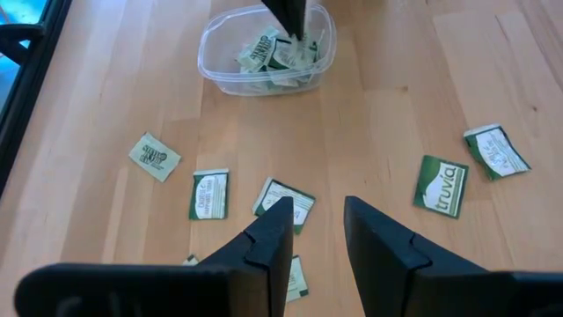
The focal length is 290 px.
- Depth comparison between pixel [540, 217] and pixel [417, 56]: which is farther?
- pixel [417, 56]
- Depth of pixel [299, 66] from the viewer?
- 30.6 centimeters
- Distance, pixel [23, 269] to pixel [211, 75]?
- 28.1 centimeters
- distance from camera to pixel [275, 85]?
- 31.1 centimeters
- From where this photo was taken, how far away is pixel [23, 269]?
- 29.2 centimeters
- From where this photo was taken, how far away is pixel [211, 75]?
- 30.0 centimeters
